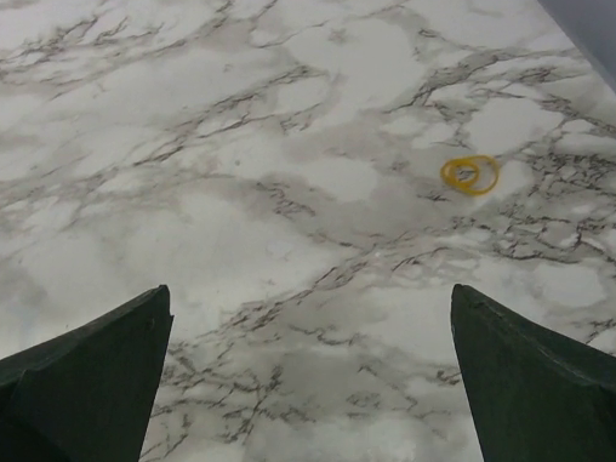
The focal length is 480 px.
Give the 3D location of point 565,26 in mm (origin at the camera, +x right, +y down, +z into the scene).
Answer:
(192, -153, 345)

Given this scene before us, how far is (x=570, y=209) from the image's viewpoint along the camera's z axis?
23.7cm

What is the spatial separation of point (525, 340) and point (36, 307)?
0.231 m

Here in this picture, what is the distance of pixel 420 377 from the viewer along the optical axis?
201 millimetres

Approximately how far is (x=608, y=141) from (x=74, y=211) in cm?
30.1

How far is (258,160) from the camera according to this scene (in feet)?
0.906

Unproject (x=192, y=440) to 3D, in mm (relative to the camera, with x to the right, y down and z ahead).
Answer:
(-48, 87, 198)

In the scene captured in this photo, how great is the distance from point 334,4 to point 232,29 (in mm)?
77

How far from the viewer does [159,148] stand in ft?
0.948

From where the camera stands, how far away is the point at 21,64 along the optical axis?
34.8cm

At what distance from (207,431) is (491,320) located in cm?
13.9

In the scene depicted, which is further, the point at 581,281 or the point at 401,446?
the point at 581,281

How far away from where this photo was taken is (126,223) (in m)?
0.262

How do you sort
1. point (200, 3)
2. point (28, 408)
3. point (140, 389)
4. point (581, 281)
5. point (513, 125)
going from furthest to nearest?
point (200, 3) → point (513, 125) → point (581, 281) → point (140, 389) → point (28, 408)

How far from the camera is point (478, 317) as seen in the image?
11.9 centimetres

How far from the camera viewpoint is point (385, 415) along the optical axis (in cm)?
19.5

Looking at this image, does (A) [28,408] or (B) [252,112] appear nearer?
(A) [28,408]
